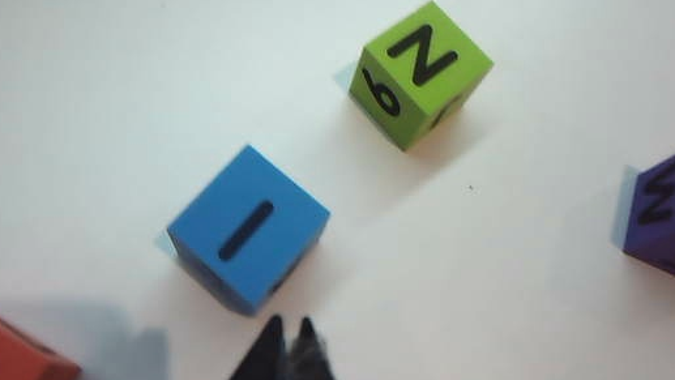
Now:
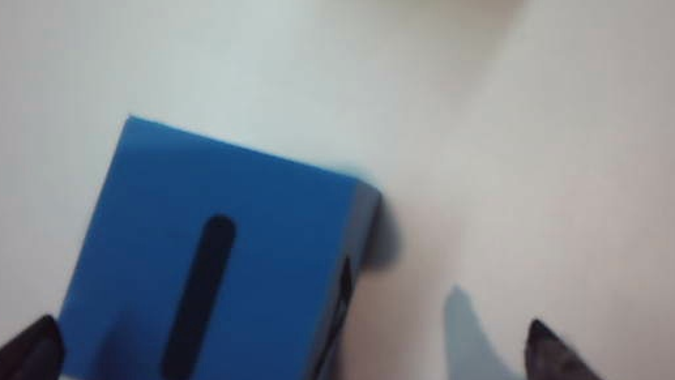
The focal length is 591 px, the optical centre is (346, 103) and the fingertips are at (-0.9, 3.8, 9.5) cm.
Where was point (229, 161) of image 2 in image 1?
[283, 183]
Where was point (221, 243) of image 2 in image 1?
[264, 212]
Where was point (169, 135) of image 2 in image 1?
[261, 161]
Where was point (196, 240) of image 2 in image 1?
[254, 207]
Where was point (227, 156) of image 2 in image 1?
[283, 181]
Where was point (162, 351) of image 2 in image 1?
[222, 245]
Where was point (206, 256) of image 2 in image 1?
[256, 215]
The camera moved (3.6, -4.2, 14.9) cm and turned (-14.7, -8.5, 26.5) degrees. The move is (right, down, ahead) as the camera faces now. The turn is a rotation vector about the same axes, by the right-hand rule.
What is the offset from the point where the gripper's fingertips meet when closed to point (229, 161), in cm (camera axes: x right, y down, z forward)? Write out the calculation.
Same point in image 1: (283, 183)
Lens distortion: small
Without the rotation = (283, 183) rotated by (14.7, 8.5, -26.5) degrees = (376, 35)
Shift in x = 376 - 229 = 147 px
Pixels from centre = 376 - 346 = 30 px
Depth = (focal length × move right - pixels from centre × move ahead) / shift = (591 × 3.6 - 30 × 14.9) / 147 = (2127.6 - 447) / 147 = 1680.6 / 147 = 11.4 cm
Right of the camera = (x - centre x) × depth / focal length = (229 - 346) × 11.4 / 591 = -2.3 cm
Down from the camera = (y - centre y) × depth / focal length = (161 - 103) × 11.4 / 591 = 1.1 cm
Offset = (right, down, depth) - fingertips = (-2.3, 1.1, 11.4) - (-0.9, 3.8, 9.5) = (-1.4, -2.7, 1.9) cm
Is that point where the fingertips would close? no
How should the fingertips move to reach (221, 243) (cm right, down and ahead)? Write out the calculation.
Same point in image 1: (264, 212)
Lens distortion: small
Without the rotation = (264, 212) rotated by (14.7, 8.5, -26.5) degrees = (372, 69)
Shift in y = 69 - 243 = -174 px
Pixels from centre = 69 - 103 = -34 px
Depth = (focal length × move down - pixels from centre × move ahead) / shift = (591 × (-4.2) - (-34) × 14.9) / (-174) = (-2482.2 - (-506.6)) / (-174) = -1975.6 / (-174) = 11.4 cm
Right of the camera = (x - centre x) × depth / focal length = (221 - 346) × 11.4 / 591 = -2.4 cm
Down from the camera = (y - centre y) × depth / focal length = (243 - 103) × 11.4 / 591 = 2.7 cm
Offset = (right, down, depth) - fingertips = (-2.4, 2.7, 11.4) - (-0.9, 3.8, 9.5) = (-1.5, -1.1, 1.9) cm
Is that point where the fingertips would close? no
